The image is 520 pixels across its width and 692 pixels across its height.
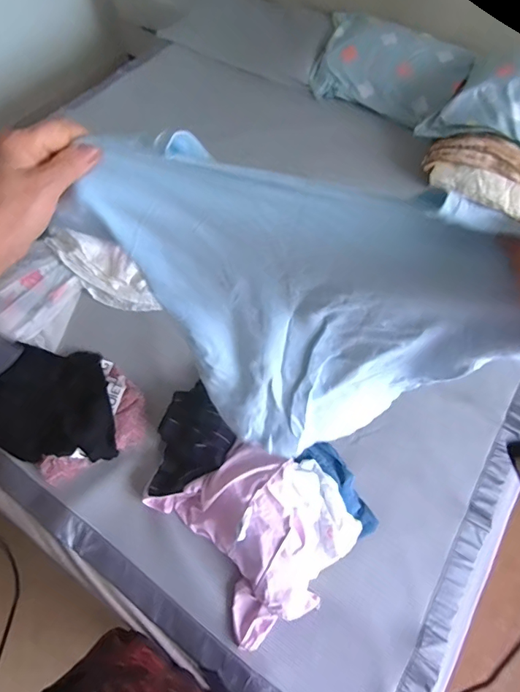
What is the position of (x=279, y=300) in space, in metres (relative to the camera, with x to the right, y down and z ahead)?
(0.021, -0.050, 0.469)

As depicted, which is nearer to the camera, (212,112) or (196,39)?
(212,112)

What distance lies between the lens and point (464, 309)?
0.385 m

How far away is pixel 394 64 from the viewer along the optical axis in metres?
1.526

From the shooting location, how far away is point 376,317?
17.37 inches

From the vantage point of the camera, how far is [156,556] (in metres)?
0.863

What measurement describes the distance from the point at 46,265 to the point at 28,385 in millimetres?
331

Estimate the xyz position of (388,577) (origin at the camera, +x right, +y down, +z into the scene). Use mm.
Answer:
(260, 466, 867)

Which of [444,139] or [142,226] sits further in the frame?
[444,139]

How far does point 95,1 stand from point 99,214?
2537mm

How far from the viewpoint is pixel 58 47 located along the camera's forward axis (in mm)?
2192

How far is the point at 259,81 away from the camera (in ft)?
5.434

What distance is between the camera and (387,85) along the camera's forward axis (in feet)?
5.071

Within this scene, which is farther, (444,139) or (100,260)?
(444,139)

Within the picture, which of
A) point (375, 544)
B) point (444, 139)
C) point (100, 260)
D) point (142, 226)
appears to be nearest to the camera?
point (142, 226)

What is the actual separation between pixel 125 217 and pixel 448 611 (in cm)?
90.2

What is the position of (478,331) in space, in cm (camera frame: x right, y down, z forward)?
(20.4, -1.3, 40.3)

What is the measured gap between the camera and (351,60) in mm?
1586

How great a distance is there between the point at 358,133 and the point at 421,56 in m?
0.344

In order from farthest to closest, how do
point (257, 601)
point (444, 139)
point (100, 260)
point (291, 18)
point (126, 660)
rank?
point (291, 18) → point (444, 139) → point (100, 260) → point (257, 601) → point (126, 660)

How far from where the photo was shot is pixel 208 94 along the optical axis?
1594 mm

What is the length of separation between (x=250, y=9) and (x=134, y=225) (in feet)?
5.978

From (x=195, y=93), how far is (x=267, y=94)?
0.268 metres
